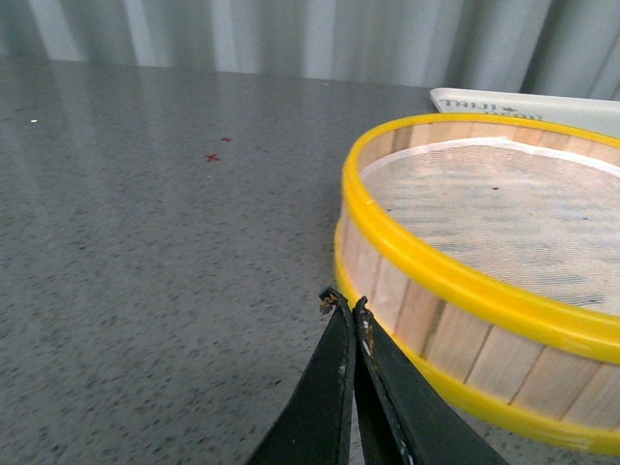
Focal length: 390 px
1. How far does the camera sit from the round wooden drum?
Approx. 21.8 cm
